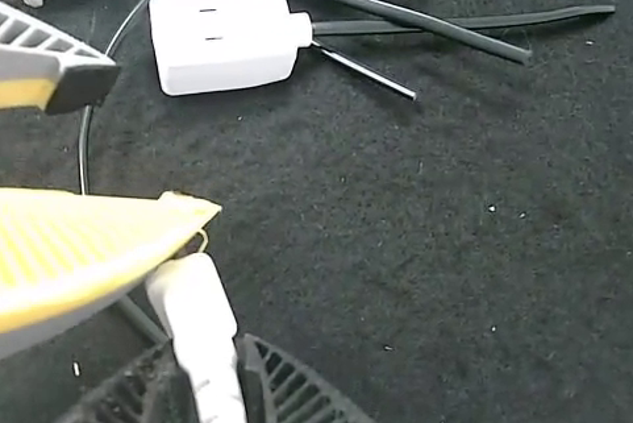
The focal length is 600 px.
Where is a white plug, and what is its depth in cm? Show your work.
Pixel: (227, 38)
Edges: (154, 46), (311, 31)
Size in the image = √((311 - 154)² + (46 - 31)²) = 158 px
Physical size ≈ 5.6 cm
Depth = focal length · physical size / size in the image = 600 · 5.6 / 158 = 21.3 cm
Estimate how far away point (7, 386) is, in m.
0.187
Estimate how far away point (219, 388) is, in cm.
10.8
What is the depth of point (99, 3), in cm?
23.0
